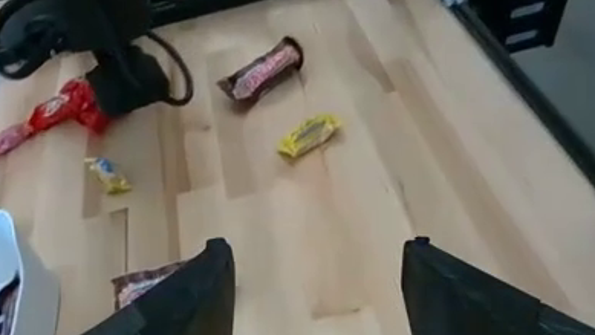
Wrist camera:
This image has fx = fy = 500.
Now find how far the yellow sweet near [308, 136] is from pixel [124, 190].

7 inches

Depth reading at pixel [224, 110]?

19 inches

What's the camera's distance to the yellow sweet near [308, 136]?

17 inches

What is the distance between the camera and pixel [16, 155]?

19 inches

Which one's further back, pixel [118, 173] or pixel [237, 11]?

pixel [237, 11]

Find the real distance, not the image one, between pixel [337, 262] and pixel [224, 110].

8 inches

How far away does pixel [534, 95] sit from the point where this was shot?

18 inches

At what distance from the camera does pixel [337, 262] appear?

14 inches

